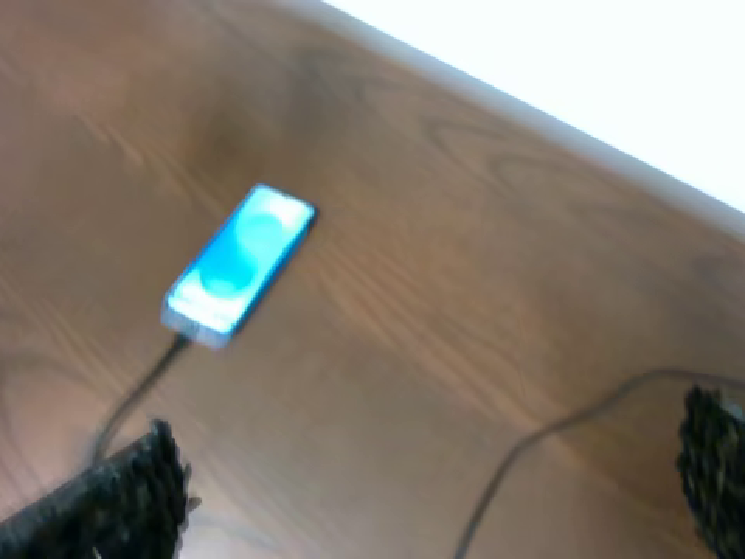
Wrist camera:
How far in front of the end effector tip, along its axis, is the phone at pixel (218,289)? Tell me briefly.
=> Approx. 0.353m.
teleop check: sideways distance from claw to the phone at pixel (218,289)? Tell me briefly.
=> 0.188m left to line up with the phone at pixel (218,289).
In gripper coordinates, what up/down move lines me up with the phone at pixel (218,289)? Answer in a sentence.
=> The gripper's vertical error to the phone at pixel (218,289), expressed in its own frame, is 0.136m down.
